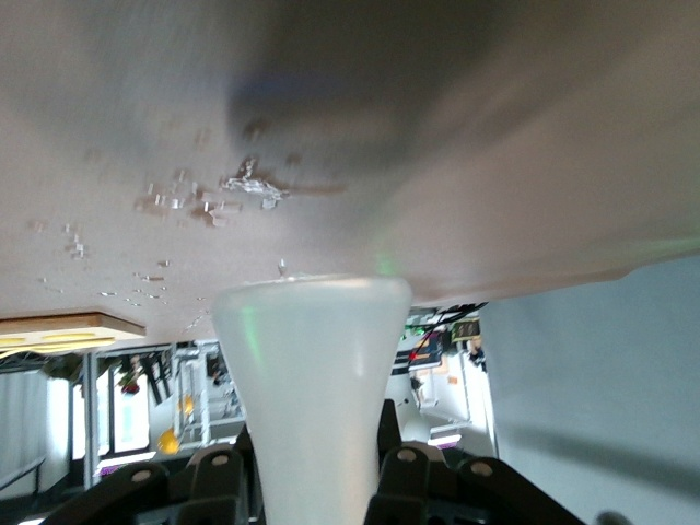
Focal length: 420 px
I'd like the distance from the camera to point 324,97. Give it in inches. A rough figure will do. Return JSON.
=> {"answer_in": 4}
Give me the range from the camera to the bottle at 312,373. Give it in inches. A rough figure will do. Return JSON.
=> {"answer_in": 5}
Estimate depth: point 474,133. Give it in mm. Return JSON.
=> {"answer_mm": 135}
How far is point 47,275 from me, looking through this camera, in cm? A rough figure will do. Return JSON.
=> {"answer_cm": 27}
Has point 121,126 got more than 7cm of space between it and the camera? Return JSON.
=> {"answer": true}
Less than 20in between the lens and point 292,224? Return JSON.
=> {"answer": true}
